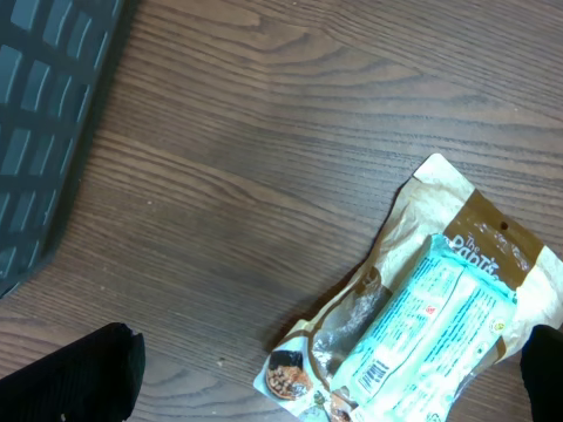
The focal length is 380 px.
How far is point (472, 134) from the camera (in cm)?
29.8
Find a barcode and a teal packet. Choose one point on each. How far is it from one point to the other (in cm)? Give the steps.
Barcode: at (373, 375), depth ~ 25.5 cm
Teal packet: at (431, 335), depth ~ 25.2 cm
Difference across the image ~ 4.7 cm
Depth difference = 25.5 - 25.2 = 0.3 cm
Straight-line distance = sqrt(difference across the image**2 + depth difference**2) = sqrt(4.7**2 + 0.3**2) = 4.7 cm
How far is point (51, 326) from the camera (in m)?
0.302
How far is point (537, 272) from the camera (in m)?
0.284
